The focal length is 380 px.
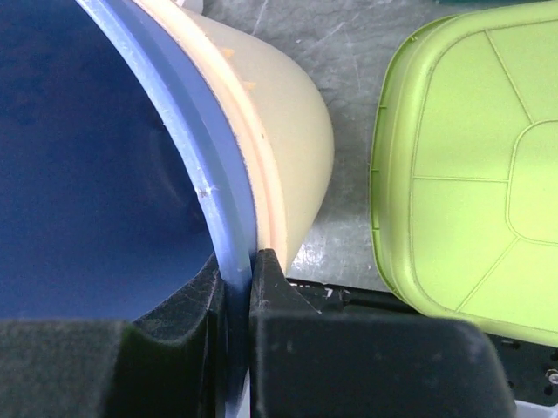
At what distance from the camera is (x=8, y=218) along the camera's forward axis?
0.235 m

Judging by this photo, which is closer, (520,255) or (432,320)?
(432,320)

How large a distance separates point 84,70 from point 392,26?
0.271 m

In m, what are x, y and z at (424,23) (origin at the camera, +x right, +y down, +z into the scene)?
(0.130, -0.168, 0.344)

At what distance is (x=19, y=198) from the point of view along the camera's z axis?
238mm

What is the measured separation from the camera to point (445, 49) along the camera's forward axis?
0.890 feet

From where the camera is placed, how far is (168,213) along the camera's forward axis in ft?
0.942

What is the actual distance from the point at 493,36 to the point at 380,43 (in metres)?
0.115

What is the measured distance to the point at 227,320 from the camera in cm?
7.8

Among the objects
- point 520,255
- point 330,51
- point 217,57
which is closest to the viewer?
point 217,57

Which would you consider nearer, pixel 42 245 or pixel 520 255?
pixel 42 245

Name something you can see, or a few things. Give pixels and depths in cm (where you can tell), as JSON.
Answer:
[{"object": "blue wall", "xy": [41, 157], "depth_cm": 24.1}, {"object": "cream bucket", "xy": [293, 140]}]

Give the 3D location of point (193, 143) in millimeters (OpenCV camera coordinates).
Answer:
(-23, -17, 98)

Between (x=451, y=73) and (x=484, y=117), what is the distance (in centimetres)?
3.9

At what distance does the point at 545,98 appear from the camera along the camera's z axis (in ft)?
0.849

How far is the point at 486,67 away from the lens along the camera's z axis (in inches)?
10.44

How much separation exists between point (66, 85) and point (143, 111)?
56 millimetres

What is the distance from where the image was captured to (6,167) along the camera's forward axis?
9.13 inches
